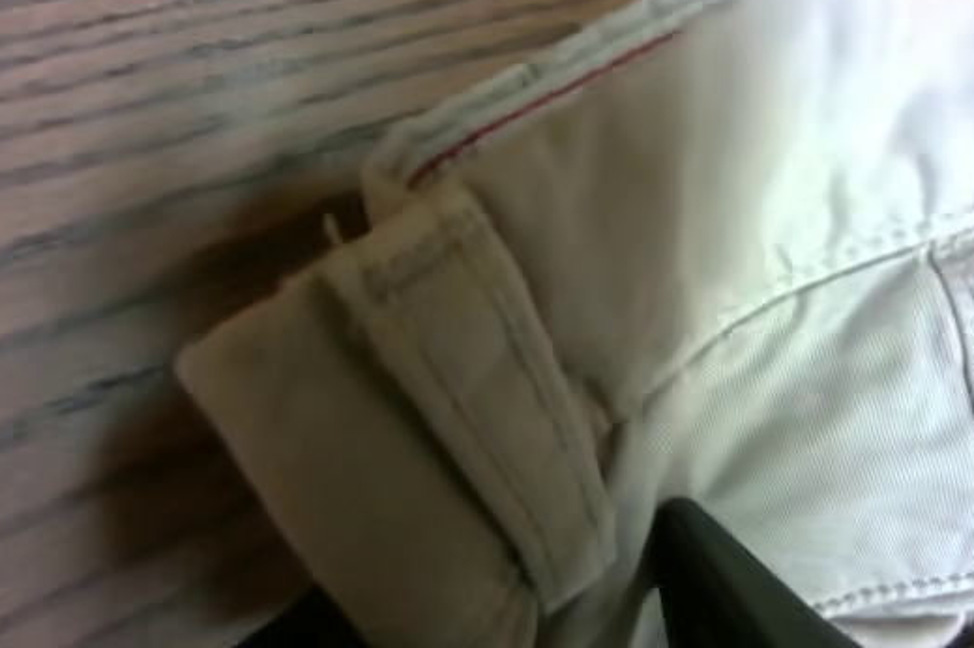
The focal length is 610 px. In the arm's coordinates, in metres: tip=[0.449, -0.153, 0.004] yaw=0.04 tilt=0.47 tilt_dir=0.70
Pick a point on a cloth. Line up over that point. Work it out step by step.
Cloth: at (742, 279)
Going straight down, the gripper lands at: (545, 531)
Error right in the image ≈ 0.036 m
Error up in the image ≈ 0.038 m
Image right, in the arm's axes = (cos(yaw), sin(yaw)) = (cos(0.04), sin(0.04)) = (0.999, 0.040)
Image up, in the arm's axes = (-sin(yaw), cos(yaw)) = (-0.040, 0.999)
Move = error right * image right + error up * image up = 0.036 * (0.999, 0.040) + 0.038 * (-0.040, 0.999) = (0.034, 0.039) m
Goal = tip + move = (0.449, -0.153) + (0.034, 0.039) = (0.483, -0.114) m
Length of the move = sqrt(0.034^2 + 0.039^2) = 0.052 m
Already lined up (within 0.02 m)? 0.052 >= 0.02, so no
